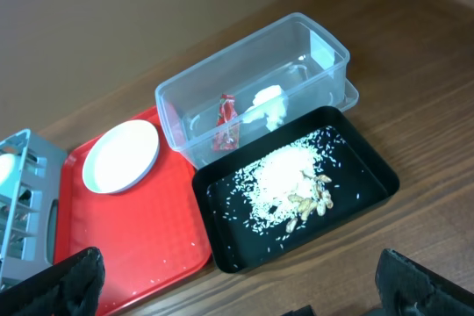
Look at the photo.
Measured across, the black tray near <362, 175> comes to 18.2 cm.
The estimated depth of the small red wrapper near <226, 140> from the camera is 46.3 cm.
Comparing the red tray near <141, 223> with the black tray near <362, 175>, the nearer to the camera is the black tray.
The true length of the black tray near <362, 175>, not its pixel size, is 26.9 cm.
